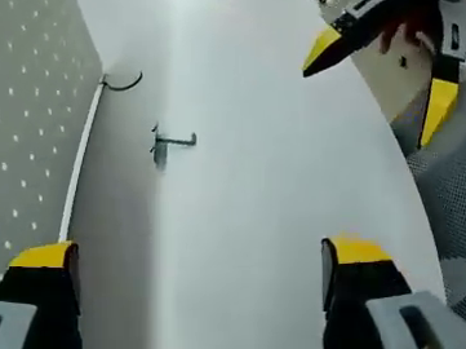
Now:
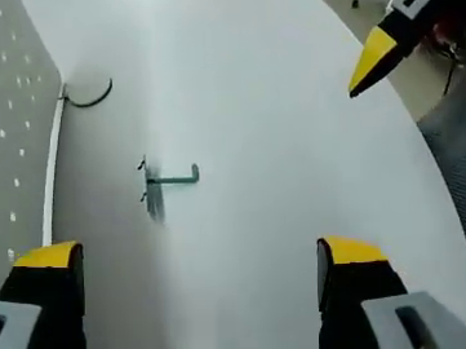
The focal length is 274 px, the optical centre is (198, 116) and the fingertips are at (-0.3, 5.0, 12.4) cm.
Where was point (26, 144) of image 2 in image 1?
[61, 122]
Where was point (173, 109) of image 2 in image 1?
[186, 93]
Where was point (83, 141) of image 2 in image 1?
[113, 116]
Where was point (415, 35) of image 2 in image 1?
[366, 39]
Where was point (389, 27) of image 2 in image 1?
[338, 25]
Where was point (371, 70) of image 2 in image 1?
[319, 55]
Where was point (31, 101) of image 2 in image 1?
[71, 85]
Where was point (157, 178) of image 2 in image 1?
[165, 138]
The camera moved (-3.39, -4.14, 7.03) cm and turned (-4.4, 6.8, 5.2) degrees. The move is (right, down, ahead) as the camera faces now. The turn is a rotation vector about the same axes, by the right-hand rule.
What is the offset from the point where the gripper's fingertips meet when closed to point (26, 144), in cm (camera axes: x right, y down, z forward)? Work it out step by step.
In image 1: (61, 122)
Lens distortion: too large to triangulate
Depth ~ 18.5 cm
Right of the camera ~ -13.6 cm
Down from the camera ~ 2.2 cm
Offset = (right, down, depth) - fingertips = (-13.6, 2.2, 18.5) - (-0.3, 5.0, 12.4) = (-13.3, -2.8, 6.1) cm
Between the fingers? no
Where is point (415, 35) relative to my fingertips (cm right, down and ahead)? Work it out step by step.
In image 1: (366, 39)
Lens distortion: too large to triangulate
Depth ~ 13.5 cm
Right of the camera ~ 14.5 cm
Down from the camera ~ -5.5 cm
Offset = (right, down, depth) - fingertips = (14.5, -5.5, 13.5) - (-0.3, 5.0, 12.4) = (14.8, -10.5, 1.1) cm
Between the fingers? no
